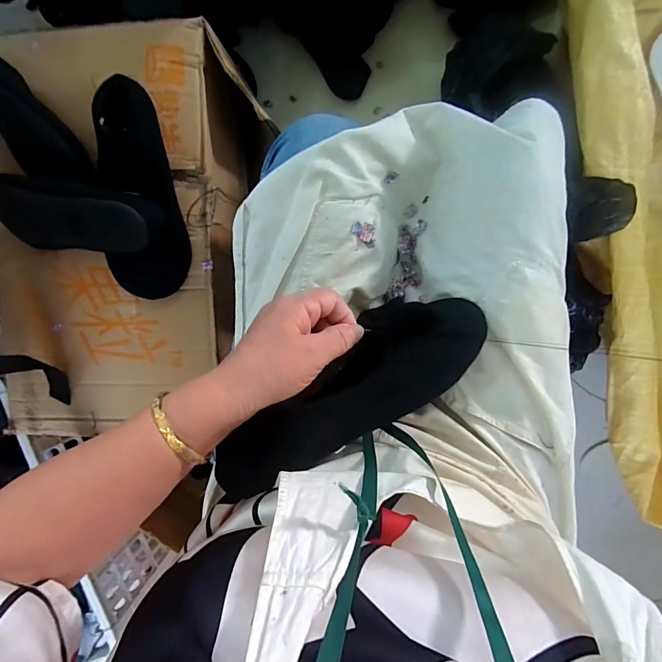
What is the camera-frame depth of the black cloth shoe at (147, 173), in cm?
50.3
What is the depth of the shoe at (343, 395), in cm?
34.4
